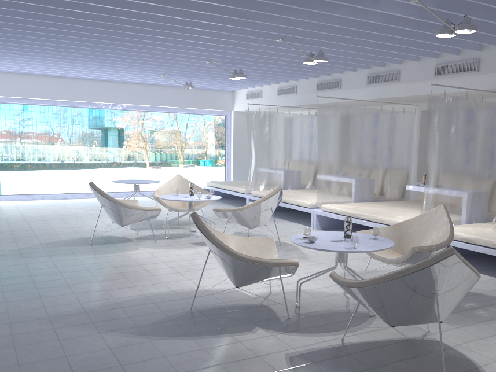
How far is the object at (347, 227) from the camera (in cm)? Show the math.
Edges: (348, 216), (347, 240)
Physical span ≈ 19.1 cm
Span in pixels = sqrt((348 - 347)^2 + (240 - 216)^2) = 24 px
Focal length ≈ 510 px
Depth = focal length * physical span / span in pixels = 510 * 19.1 / 24 = 405.9 cm
